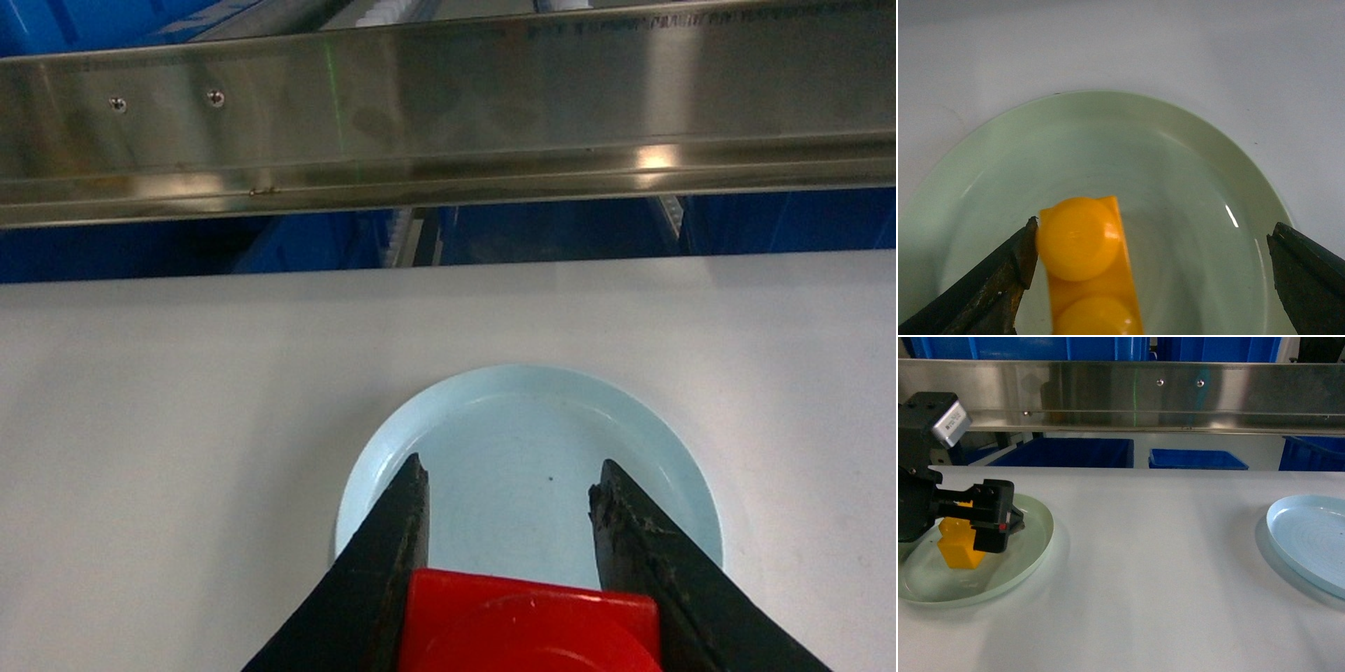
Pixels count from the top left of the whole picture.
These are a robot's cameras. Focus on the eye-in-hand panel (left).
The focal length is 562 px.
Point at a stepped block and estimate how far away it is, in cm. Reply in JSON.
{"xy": [533, 632], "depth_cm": 6.4}
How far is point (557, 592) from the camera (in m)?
0.069
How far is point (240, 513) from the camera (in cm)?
31.0
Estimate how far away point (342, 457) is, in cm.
32.6
